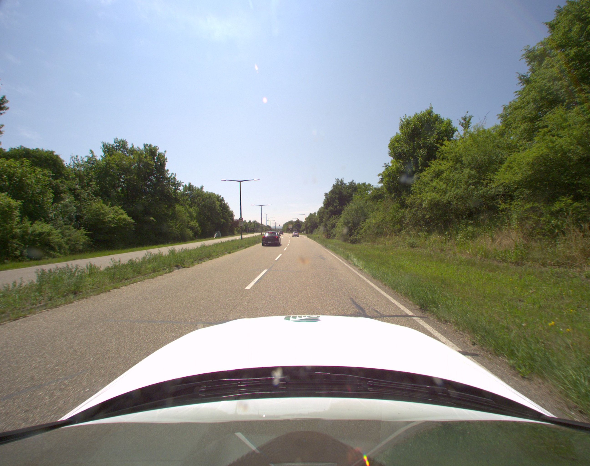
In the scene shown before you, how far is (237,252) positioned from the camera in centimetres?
1654

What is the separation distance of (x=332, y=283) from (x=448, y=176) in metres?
12.8

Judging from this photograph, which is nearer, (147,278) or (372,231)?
(147,278)

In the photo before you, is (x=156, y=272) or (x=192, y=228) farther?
(x=192, y=228)

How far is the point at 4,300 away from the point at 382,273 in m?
8.99

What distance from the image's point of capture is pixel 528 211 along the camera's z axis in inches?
402

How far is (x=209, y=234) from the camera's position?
194ft

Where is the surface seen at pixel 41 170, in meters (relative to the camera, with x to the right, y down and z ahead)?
(-23.74, -5.56, 20.30)

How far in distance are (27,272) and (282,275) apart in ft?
37.4

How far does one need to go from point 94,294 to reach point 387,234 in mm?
21042

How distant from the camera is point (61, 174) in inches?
884

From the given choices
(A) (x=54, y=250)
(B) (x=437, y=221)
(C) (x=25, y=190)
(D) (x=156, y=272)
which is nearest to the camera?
(D) (x=156, y=272)

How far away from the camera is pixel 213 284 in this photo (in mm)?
6563

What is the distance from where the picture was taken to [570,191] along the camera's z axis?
9426 millimetres

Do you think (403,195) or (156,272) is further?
(403,195)

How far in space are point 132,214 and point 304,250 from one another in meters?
24.3

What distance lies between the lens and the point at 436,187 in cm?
1466

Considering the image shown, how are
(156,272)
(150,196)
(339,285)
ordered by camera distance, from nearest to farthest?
(339,285) < (156,272) < (150,196)

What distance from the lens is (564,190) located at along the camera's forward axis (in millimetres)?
9169

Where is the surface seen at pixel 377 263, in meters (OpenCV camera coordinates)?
(3.26, 1.30, 9.16)

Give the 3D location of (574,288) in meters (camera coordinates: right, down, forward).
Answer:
(7.27, 1.47, 5.83)

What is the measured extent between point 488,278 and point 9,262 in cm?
2454

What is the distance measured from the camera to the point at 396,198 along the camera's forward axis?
22.1 metres
